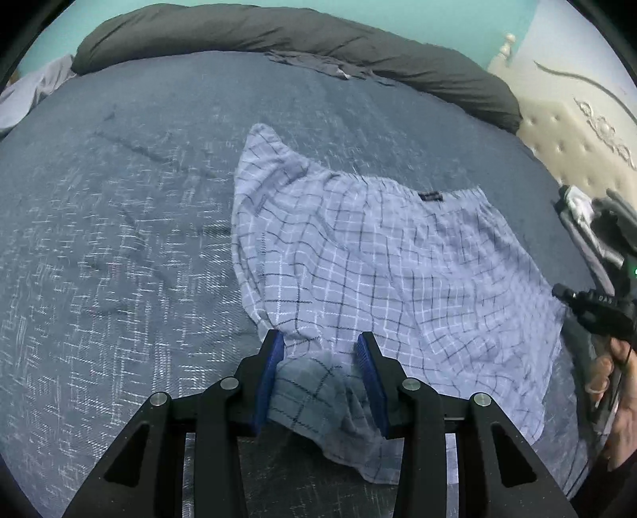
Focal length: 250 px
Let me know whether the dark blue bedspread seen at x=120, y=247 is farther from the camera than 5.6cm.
yes

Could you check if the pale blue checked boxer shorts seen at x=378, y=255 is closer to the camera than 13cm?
no

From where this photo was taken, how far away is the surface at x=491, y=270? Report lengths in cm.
19.1

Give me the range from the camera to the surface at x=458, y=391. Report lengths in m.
0.123

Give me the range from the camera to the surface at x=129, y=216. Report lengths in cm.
13.5

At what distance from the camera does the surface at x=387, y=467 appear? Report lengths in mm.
93

